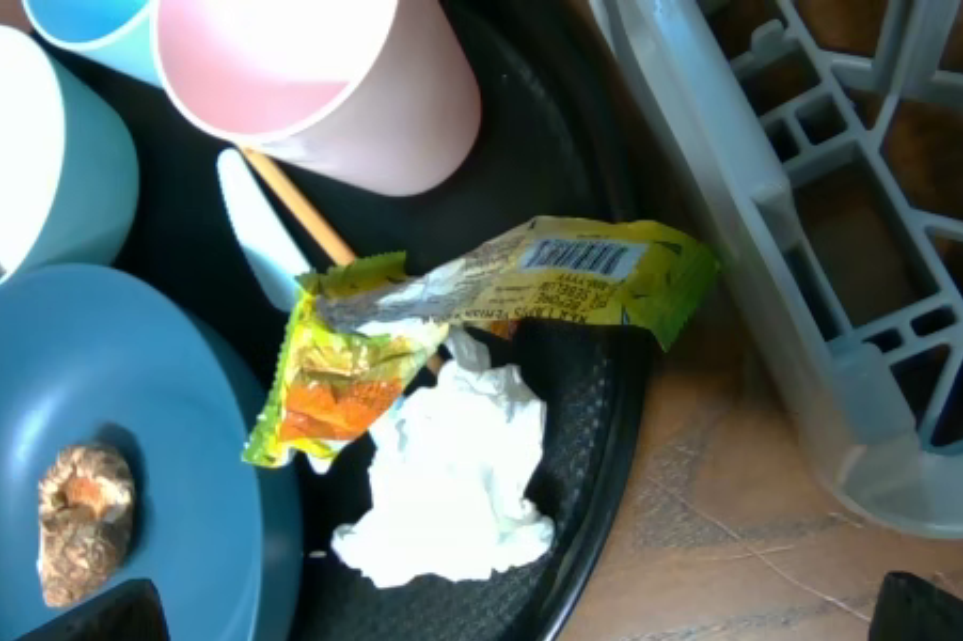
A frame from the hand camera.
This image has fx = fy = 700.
A box must be placed so both the light-blue cup located at (5, 180) and the tissue located at (455, 526) are to its left in the image. Which one should it sit just beside, the light-blue cup located at (5, 180) or the tissue located at (455, 526)?
the tissue
If this photo were rotated a quarter turn anticlockwise, which part would the light-blue cup located at (5, 180) end up in, bottom or top?
bottom
